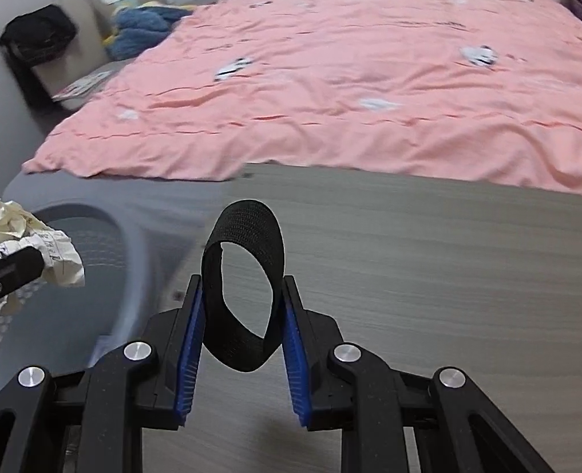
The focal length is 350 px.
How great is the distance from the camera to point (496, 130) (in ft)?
1.36

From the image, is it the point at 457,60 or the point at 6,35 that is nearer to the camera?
the point at 457,60

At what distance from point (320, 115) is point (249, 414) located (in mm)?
463

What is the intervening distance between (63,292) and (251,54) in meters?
0.71

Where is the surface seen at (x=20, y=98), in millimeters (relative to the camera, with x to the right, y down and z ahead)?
(-1296, -647, 1230)

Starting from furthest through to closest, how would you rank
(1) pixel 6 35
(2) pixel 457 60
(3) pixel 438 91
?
(1) pixel 6 35, (2) pixel 457 60, (3) pixel 438 91

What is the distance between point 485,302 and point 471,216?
7.4 cm

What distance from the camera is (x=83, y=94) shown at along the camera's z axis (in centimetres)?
112.2

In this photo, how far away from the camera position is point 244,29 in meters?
0.97

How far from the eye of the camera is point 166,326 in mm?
91

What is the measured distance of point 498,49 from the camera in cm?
61.7

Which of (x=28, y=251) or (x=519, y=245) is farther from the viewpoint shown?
(x=519, y=245)

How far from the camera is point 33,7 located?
44.61 inches

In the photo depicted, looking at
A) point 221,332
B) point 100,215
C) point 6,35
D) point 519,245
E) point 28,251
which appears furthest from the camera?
point 6,35

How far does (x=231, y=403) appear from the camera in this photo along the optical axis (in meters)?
0.19

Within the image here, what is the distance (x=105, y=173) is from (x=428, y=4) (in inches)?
42.35

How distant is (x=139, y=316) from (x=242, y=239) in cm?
13.0

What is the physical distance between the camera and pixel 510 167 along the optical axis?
0.39 m

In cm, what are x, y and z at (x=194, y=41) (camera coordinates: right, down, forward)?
(-31.0, -65.1, 101.6)

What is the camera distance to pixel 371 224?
258 mm

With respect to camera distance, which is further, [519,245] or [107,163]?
[107,163]

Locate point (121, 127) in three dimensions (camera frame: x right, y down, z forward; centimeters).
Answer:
(-37.0, -23.5, 68.0)

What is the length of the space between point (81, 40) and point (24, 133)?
54.1cm
